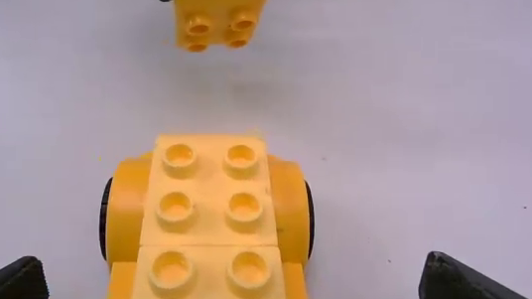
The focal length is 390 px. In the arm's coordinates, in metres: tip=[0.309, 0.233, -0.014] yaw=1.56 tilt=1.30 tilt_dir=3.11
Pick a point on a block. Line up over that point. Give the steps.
Block: at (206, 198)
Going straight down, the gripper lands at: (232, 276)
Error right in the picture ~ -0.007 m
Error up in the picture ~ 0.014 m
Picture right, in the arm's axes = (cos(yaw), sin(yaw)) = (cos(1.56), sin(1.56)) = (0.011, 1.000)
Picture up, in the arm's axes = (-sin(yaw), cos(yaw)) = (-1.000, 0.011)
Move = error right * picture right + error up * picture up = -0.007 * (0.011, 1.000) + 0.014 * (-1.000, 0.011) = (-0.014, -0.007) m
New position = tip + move = (0.309, 0.233) + (-0.014, -0.007) = (0.295, 0.226) m
Distance to move = sqrt((-0.014)**2 + (-0.007)**2) = 0.016 m
Lined up before the move (within 0.02 m)? 0.016 < 0.02, so yes
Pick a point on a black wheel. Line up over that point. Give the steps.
Black wheel: at (107, 188)
Going straight down, the gripper lands at: (232, 276)
Error right in the picture ~ -0.036 m
Error up in the picture ~ 0.026 m
Picture right, in the arm's axes = (cos(yaw), sin(yaw)) = (cos(1.56), sin(1.56)) = (0.011, 1.000)
Picture up, in the arm's axes = (-sin(yaw), cos(yaw)) = (-1.000, 0.011)
Move = error right * picture right + error up * picture up = -0.036 * (0.011, 1.000) + 0.026 * (-1.000, 0.011) = (-0.026, -0.036) m
New position = tip + move = (0.309, 0.233) + (-0.026, -0.036) = (0.283, 0.197) m
Distance to move = sqrt((-0.026)**2 + (-0.036)**2) = 0.044 m
Lined up before the move (within 0.02 m)? 0.044 >= 0.02, so no
